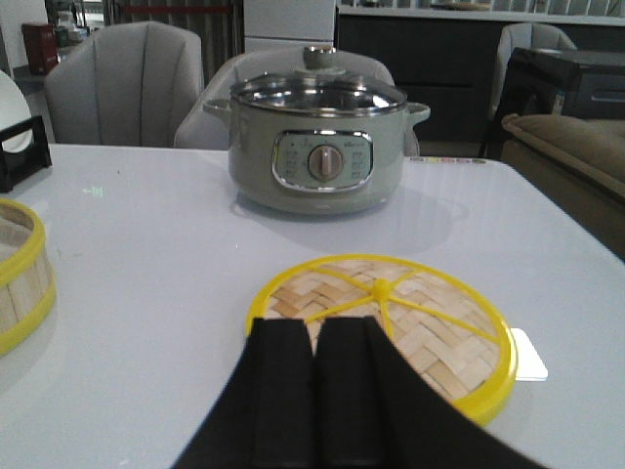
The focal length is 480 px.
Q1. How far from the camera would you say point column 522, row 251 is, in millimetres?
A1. About 569 millimetres

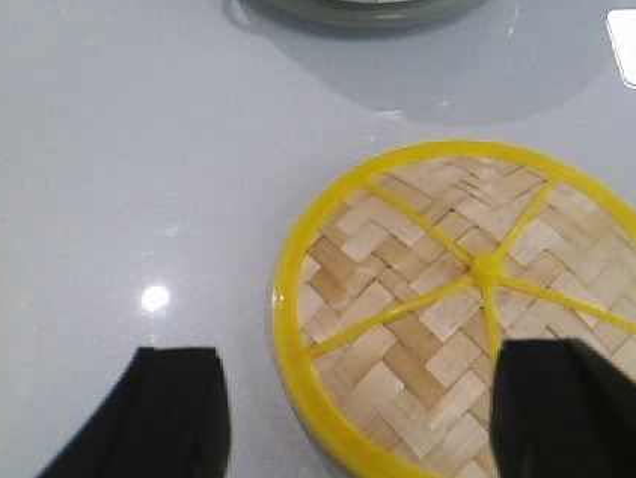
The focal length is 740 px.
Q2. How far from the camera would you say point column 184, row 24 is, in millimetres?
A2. About 551 millimetres

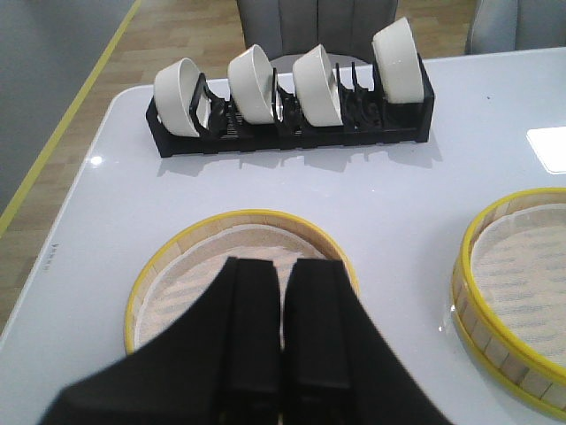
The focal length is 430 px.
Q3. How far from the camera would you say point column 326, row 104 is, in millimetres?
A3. About 587 millimetres

